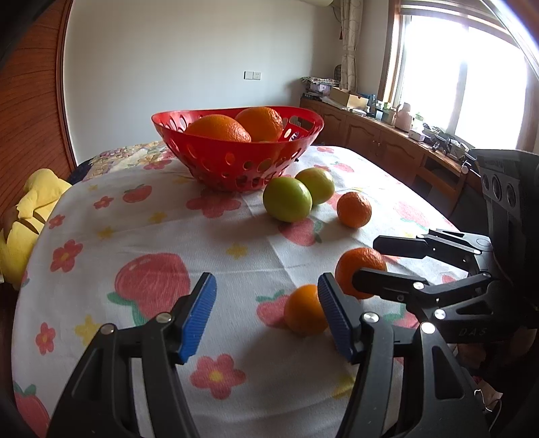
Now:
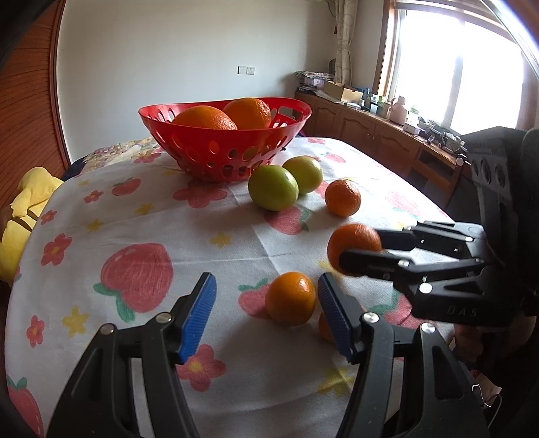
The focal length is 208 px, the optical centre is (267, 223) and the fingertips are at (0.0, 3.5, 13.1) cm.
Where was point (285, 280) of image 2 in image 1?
[302, 292]
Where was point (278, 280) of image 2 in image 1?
[296, 292]
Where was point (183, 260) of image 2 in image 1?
[199, 271]
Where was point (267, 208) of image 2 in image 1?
[281, 219]
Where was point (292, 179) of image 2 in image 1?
[306, 191]
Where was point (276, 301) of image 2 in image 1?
[294, 311]
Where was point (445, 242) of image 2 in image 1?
[454, 252]
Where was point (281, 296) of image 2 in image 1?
[298, 307]
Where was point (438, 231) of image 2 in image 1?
[448, 241]
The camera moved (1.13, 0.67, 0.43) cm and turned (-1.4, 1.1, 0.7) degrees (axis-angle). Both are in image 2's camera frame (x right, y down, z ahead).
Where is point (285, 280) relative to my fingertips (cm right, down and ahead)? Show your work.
Same point in image 1: (302, 292)
Lens distortion: too large to triangulate
Estimated depth ≈ 13.2 cm
Right of the camera = (x − centre x) × depth ÷ focal length = (285 − 267) × 13.2 ÷ 208 = 1.1 cm
Down from the camera = (y − centre y) × depth ÷ focal length = (280 − 223) × 13.2 ÷ 208 = 3.6 cm
Offset = (right, down, depth) − fingertips = (1.1, 3.6, 13.2) − (0.0, 3.5, 13.1) = (1.1, 0.1, 0.1) cm
If I closed now, would that point be between the fingertips? yes
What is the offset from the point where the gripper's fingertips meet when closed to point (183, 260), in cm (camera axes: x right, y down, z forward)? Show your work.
Same point in image 1: (199, 271)
Lens distortion: too large to triangulate
Estimated depth ≈ 17.0 cm
Right of the camera ≈ -7.5 cm
Down from the camera ≈ 3.3 cm
Offset = (right, down, depth) − fingertips = (-7.5, 3.3, 17.0) − (0.0, 3.5, 13.1) = (-7.5, -0.2, 3.9) cm
If I closed now, would that point be between the fingertips? no
